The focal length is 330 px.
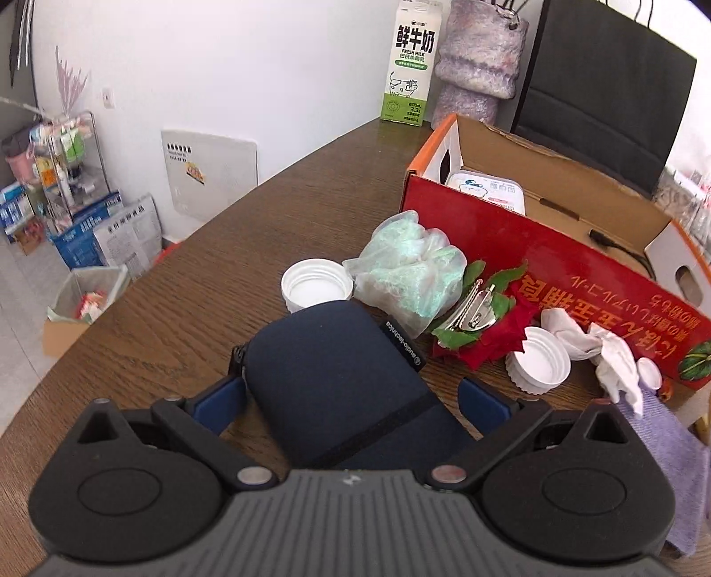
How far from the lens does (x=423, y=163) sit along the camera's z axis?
0.19 m

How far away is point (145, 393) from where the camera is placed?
0.470ft

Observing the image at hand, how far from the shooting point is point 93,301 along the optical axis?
741 mm

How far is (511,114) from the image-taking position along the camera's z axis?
45.3cm

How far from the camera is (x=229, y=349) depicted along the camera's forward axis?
170 millimetres

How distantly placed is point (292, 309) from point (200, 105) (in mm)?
880

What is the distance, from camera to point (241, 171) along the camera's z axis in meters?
0.84

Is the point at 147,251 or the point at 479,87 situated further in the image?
the point at 147,251

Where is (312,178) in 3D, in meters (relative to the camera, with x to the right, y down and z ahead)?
(-0.041, -0.119, 0.316)

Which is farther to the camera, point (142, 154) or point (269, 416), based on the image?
point (142, 154)

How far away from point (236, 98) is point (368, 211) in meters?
0.67

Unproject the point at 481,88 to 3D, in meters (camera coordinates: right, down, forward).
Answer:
(0.185, -0.303, 0.385)

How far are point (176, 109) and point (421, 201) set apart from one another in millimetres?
979

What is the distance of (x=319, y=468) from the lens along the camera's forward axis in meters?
0.11

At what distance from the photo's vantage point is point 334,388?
0.416ft

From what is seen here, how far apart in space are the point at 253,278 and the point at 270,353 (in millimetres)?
86

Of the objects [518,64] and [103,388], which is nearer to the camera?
[103,388]

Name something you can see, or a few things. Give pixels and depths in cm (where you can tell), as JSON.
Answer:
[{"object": "red cardboard box", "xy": [578, 274], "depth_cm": 16.8}, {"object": "green-white plastic bag", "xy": [408, 274], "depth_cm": 15.7}, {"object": "navy zip pouch", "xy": [343, 381], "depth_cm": 12.9}, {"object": "metal clip", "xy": [480, 323], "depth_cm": 15.8}, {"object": "purple cloth", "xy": [671, 438]}]
